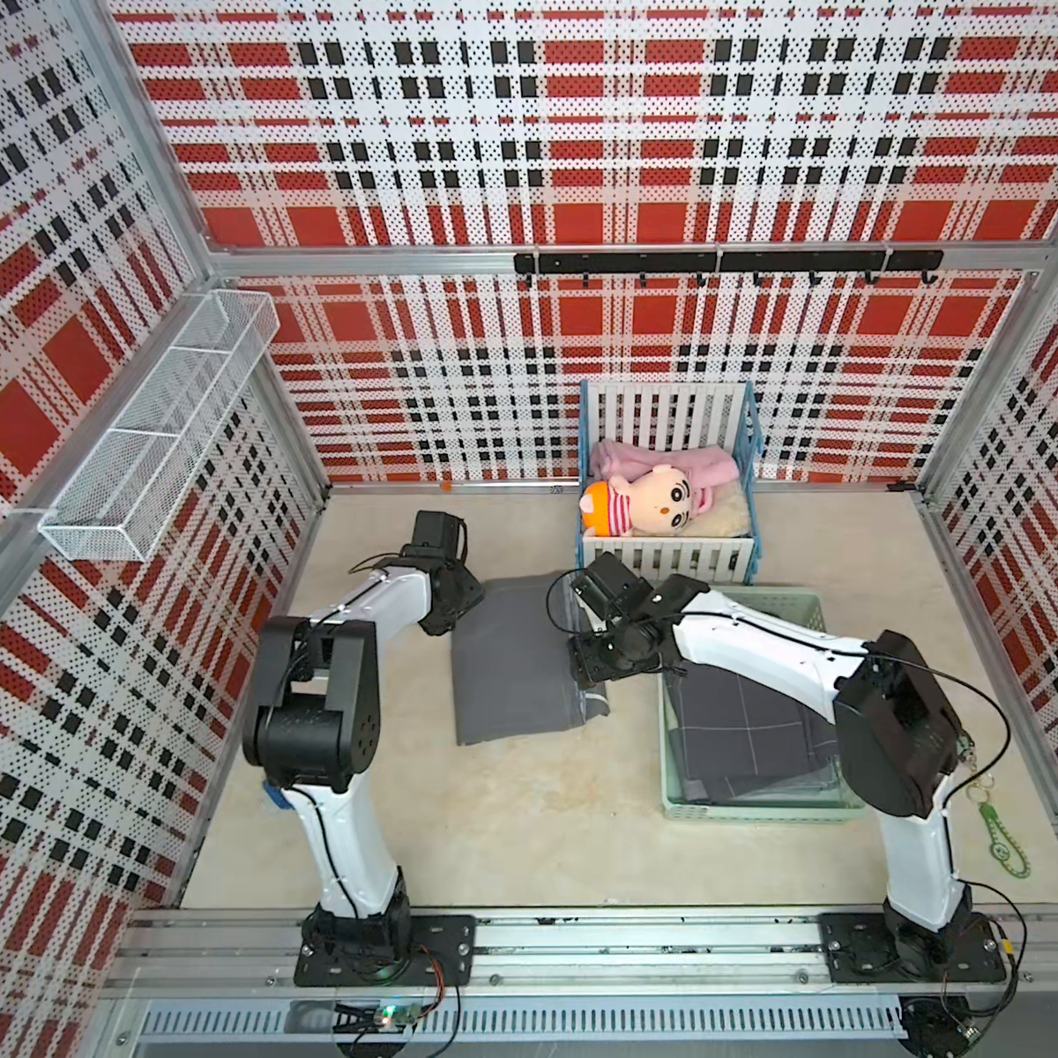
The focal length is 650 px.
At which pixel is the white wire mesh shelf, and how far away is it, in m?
(118, 502), 0.699 m
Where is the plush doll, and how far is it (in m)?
(659, 500), 1.013 m
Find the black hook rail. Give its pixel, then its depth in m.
(873, 263), 0.910 m
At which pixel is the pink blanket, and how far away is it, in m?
(609, 459), 1.083 m
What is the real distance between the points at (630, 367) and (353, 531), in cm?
57.6
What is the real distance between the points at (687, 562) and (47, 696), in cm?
82.3
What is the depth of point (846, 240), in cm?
91.7
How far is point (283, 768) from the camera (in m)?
0.523
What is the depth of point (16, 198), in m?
0.633
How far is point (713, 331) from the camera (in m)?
1.040
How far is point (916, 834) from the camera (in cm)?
54.9
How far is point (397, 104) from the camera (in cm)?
78.1
